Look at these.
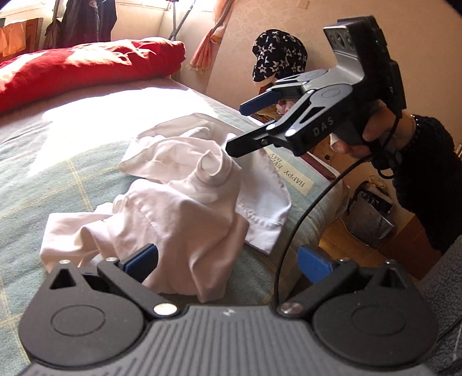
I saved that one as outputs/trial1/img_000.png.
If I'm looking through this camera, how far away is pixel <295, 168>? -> Approximately 52.6 cm.
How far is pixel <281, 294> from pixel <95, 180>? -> About 31.5 cm.
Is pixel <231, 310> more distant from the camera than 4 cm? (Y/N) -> Y.
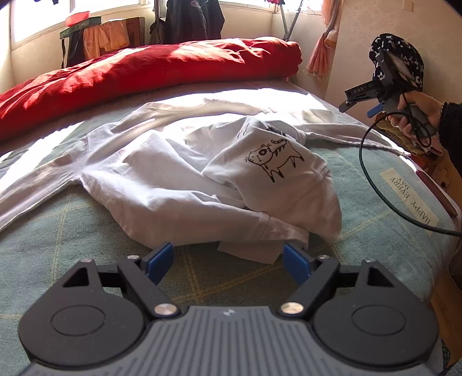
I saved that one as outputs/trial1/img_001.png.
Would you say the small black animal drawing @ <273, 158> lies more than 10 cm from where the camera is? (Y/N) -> Y.
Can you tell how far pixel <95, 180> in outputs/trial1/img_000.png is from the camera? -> Roughly 28.2 cm.
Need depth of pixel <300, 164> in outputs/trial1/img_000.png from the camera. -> Somewhere near 55.2 cm.
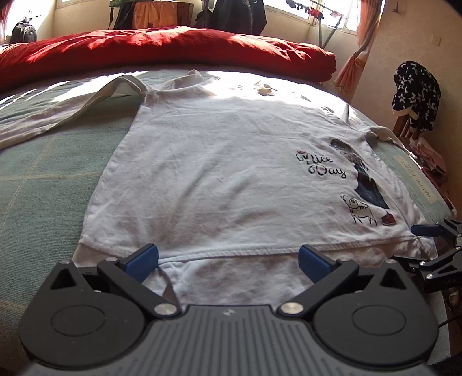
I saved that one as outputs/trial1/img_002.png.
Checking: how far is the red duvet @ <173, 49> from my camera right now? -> 59.9 cm or so.
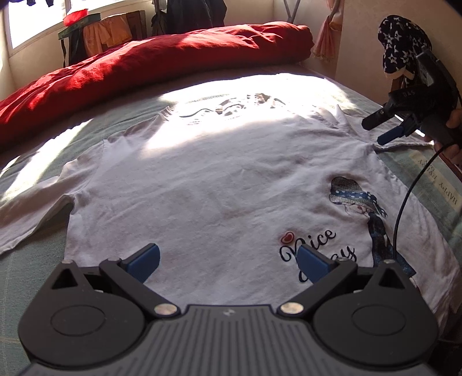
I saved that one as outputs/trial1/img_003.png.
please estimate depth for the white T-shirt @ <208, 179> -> Close to 25.6 cm.
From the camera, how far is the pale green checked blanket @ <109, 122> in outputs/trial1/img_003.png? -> It's about 41.8 cm away.
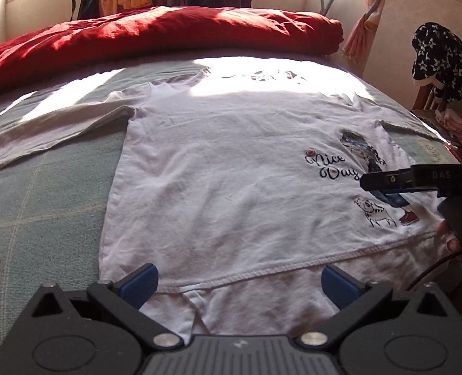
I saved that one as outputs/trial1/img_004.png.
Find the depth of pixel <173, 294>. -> I'd say 17.2 cm.
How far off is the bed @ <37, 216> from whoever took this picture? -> Roughly 20.8 cm from the viewpoint.
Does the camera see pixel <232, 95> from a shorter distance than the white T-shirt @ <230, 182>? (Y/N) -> N.
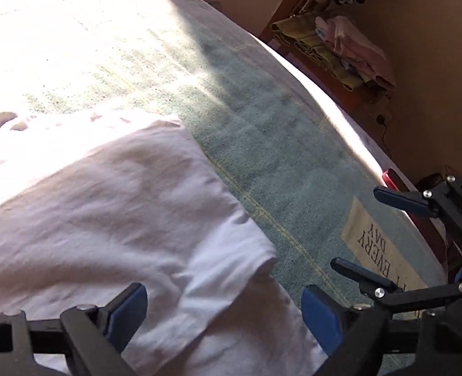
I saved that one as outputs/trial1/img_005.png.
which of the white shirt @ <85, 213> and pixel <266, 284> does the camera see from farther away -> I think pixel <266, 284>.
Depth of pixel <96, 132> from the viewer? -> Roughly 24.0 cm from the viewpoint.
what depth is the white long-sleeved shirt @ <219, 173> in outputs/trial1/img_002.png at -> Approximately 22.6 cm.
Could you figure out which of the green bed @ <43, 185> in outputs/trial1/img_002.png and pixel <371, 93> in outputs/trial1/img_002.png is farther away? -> That would be pixel <371, 93> in outputs/trial1/img_002.png.
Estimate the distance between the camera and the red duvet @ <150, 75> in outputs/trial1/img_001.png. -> Depth: 56.6 cm.
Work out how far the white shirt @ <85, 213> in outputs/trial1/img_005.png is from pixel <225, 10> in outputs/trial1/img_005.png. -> About 153.1 cm, straight-line.
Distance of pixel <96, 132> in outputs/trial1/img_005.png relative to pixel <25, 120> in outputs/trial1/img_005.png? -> That's roughly 5.8 cm.
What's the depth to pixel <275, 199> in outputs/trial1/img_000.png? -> Maybe 33.4 cm.
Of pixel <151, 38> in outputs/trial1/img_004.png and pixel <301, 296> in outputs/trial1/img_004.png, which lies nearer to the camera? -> It looks like pixel <301, 296> in outputs/trial1/img_004.png is nearer.
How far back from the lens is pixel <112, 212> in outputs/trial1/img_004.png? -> That's 21.5 cm.
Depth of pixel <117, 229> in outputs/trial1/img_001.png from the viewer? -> 22.5 cm from the camera.
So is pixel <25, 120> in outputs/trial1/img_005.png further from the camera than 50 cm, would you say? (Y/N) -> N.
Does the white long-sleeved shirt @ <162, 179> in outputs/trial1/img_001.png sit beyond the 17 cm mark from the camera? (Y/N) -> Y.
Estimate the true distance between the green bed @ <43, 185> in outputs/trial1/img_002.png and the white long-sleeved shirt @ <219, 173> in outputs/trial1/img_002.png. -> Just about 19.7 cm.
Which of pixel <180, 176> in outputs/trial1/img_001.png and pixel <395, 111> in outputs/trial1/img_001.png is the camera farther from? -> Pixel <395, 111> in outputs/trial1/img_001.png is the more distant one.
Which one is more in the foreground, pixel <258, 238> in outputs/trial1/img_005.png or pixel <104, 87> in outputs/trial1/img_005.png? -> The closer one is pixel <258, 238> in outputs/trial1/img_005.png.
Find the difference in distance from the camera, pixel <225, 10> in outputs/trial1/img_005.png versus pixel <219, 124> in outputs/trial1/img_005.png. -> Close to 112.4 cm.
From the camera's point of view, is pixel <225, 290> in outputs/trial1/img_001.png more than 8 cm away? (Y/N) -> Y.
